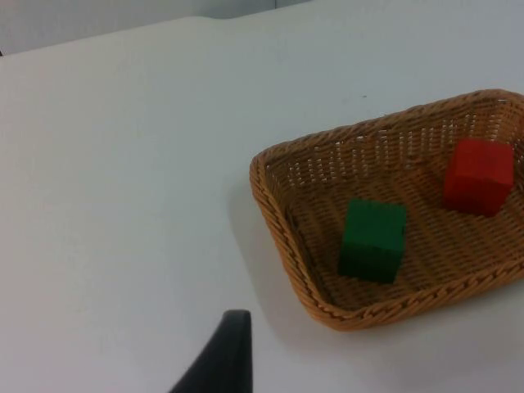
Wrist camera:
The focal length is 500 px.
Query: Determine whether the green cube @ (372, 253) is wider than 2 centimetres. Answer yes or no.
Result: Yes
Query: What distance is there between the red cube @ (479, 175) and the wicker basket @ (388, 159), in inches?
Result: Just about 3.6 inches.
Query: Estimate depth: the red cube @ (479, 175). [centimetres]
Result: 44.3 centimetres, roughly.
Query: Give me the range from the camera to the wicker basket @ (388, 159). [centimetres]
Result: Close to 50.7 centimetres.
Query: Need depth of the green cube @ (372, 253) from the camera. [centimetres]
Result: 40.3 centimetres from the camera.
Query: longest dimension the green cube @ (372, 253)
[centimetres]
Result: Maybe 6.7 centimetres.
